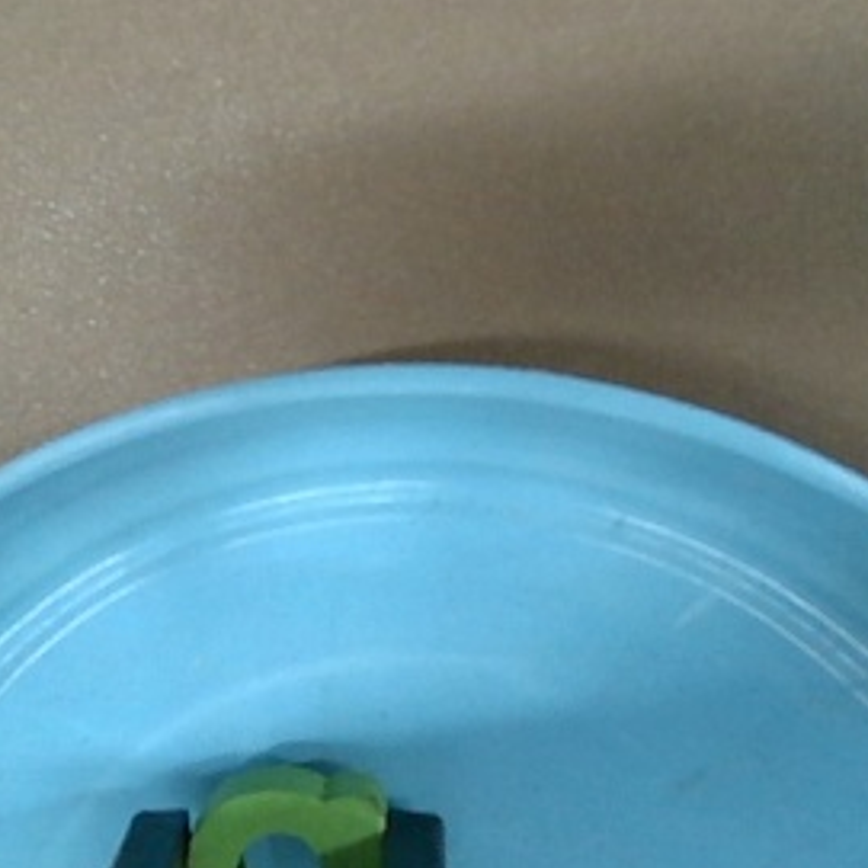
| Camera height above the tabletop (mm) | 159 |
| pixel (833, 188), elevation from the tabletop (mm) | 0 |
